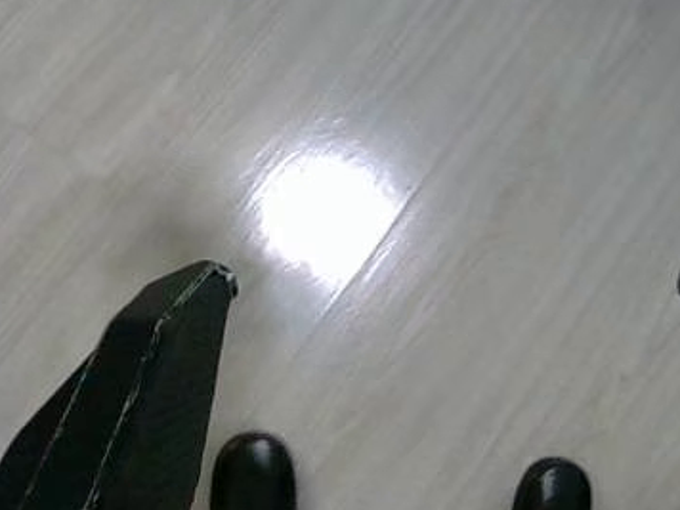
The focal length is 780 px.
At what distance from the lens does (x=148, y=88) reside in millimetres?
665

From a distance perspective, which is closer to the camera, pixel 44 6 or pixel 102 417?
pixel 102 417

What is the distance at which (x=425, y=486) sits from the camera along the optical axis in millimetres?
675

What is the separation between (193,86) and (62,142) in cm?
11.6

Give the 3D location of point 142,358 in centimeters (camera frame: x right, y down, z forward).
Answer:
(-2.0, 1.1, 8.4)

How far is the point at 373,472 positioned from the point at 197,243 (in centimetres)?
24.4

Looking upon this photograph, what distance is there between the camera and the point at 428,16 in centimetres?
68.2

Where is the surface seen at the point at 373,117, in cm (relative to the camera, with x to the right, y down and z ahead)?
(3.0, -12.1, 67.8)

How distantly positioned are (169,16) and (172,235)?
0.187 meters

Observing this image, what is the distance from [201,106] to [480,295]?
0.291m

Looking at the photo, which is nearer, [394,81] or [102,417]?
[102,417]

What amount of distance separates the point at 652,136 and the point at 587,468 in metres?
0.310

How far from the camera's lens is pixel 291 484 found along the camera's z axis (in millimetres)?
636

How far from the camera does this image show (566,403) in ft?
2.251

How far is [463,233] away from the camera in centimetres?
68.2

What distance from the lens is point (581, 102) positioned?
69.3 centimetres

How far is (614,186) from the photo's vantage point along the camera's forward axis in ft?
2.277

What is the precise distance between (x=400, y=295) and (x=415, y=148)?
0.426 ft

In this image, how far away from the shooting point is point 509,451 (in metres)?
0.681

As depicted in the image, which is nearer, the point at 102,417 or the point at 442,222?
the point at 102,417

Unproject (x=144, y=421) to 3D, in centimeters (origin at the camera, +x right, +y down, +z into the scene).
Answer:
(-1.9, 1.6, 8.0)
